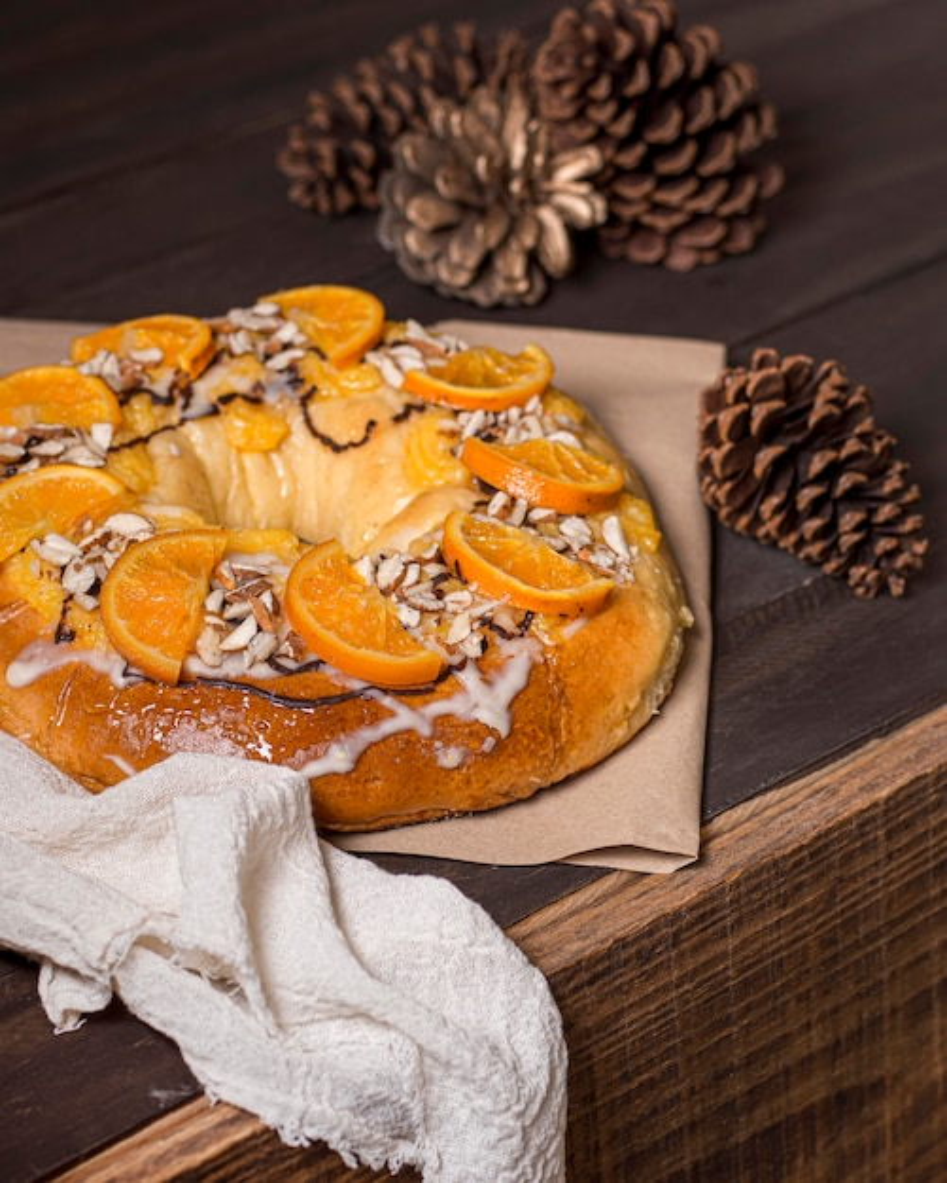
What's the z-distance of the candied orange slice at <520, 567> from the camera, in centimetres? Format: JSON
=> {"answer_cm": 79.6}
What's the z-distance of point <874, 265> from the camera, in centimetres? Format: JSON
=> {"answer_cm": 104.6}
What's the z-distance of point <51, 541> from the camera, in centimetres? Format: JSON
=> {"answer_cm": 79.4}
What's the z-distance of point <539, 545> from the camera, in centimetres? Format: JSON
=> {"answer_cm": 80.4}
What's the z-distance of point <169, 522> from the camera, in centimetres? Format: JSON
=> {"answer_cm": 80.8}
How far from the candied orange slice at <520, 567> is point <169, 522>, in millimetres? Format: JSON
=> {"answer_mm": 111}
